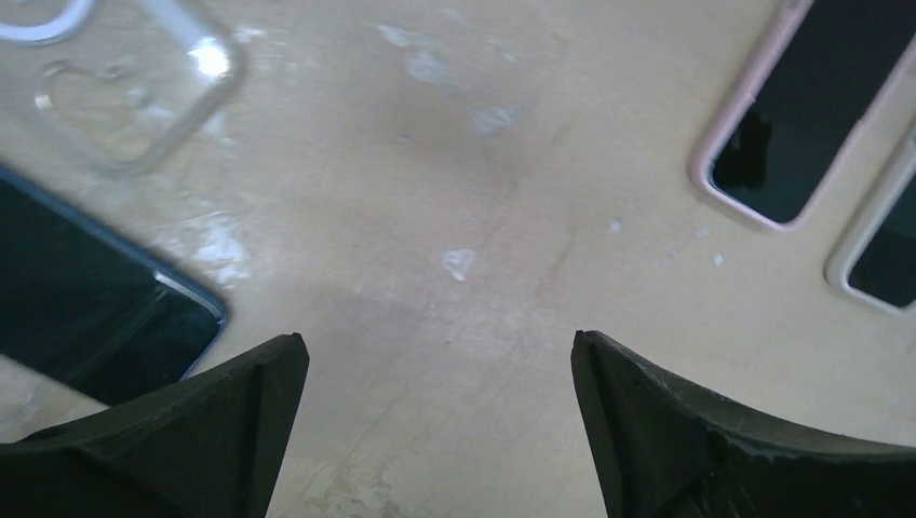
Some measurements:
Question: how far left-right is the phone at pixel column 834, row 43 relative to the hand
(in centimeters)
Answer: right by 18.7 cm

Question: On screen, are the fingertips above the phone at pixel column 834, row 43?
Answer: no

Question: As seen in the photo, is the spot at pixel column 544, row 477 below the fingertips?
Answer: yes

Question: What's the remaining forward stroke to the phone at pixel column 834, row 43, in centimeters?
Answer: 14.8 cm

